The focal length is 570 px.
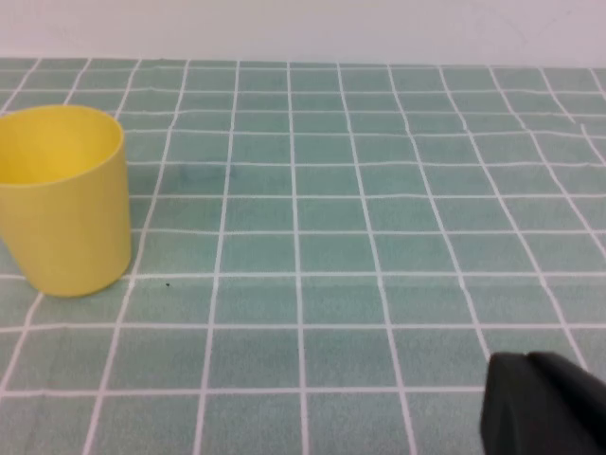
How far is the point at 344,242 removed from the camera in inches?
14.72

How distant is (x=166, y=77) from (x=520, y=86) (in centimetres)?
34.0

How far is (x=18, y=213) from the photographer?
27.3cm

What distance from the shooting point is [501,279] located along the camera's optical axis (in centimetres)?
35.3

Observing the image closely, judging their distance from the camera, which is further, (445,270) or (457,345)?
(445,270)

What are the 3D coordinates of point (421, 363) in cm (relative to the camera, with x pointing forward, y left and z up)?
(30.1, -6.6, -6.8)

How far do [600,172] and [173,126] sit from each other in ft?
1.13

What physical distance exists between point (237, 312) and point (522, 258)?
186mm

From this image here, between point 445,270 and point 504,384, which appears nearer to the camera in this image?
point 504,384

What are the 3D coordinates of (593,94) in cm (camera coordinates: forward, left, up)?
(55.1, -28.4, 13.3)

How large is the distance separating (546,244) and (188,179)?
0.25 metres

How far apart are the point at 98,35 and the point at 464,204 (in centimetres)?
38.5

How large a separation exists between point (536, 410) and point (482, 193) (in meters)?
0.35

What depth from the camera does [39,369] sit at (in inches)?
11.36

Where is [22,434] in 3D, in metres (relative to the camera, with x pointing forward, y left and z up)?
(0.261, 0.124, -0.091)

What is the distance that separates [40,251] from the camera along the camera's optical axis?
0.962ft

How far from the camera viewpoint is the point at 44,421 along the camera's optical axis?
26.7 centimetres

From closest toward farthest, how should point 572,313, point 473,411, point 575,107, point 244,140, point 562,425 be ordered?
point 562,425 < point 473,411 < point 572,313 < point 244,140 < point 575,107

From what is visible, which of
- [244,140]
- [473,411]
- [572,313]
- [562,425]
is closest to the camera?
[562,425]

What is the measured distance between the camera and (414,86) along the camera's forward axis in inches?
21.70

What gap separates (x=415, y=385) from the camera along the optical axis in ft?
0.96

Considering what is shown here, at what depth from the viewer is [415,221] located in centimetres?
39.4

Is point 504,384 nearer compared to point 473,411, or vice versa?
point 504,384
